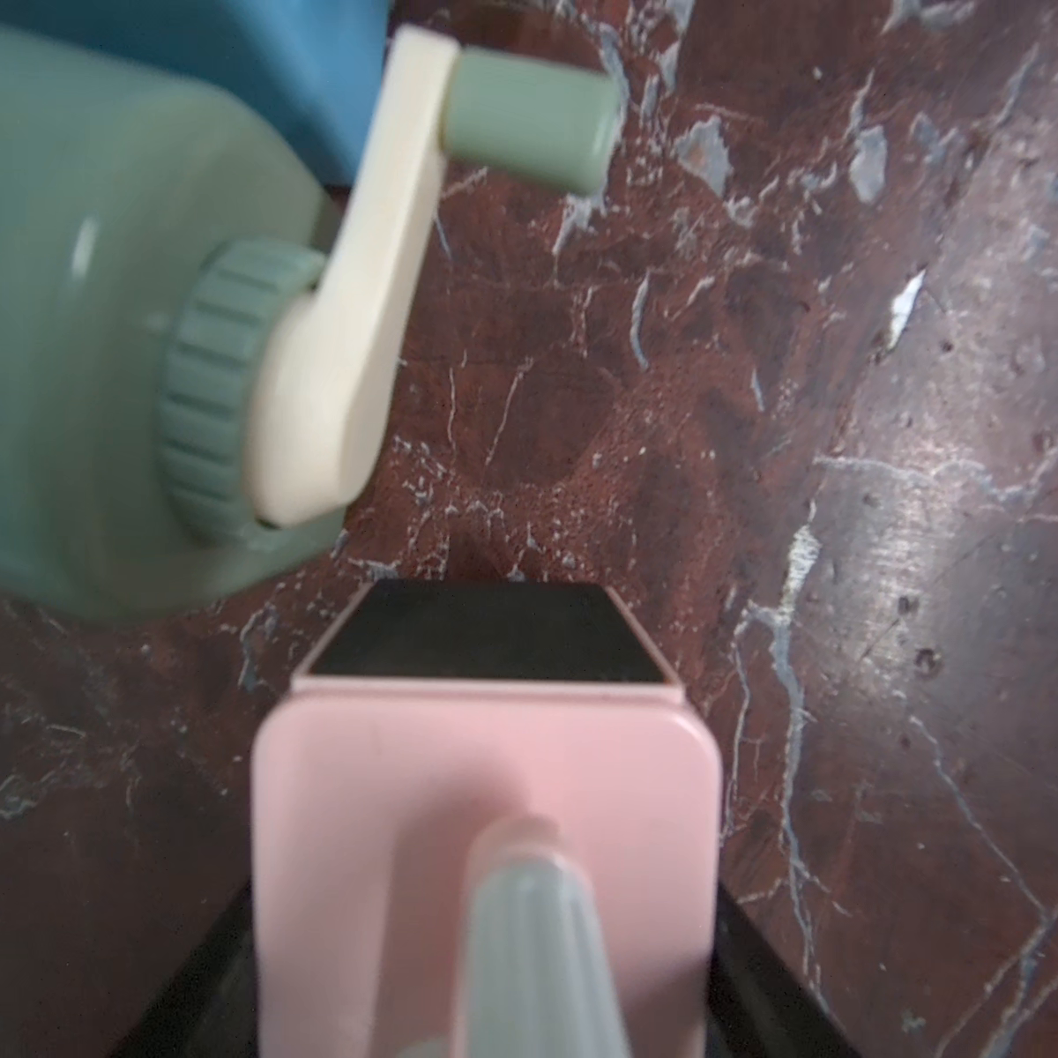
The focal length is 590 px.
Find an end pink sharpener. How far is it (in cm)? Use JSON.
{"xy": [488, 758], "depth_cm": 6.5}
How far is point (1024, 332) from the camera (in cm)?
11.8
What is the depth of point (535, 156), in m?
0.068
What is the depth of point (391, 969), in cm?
6.7
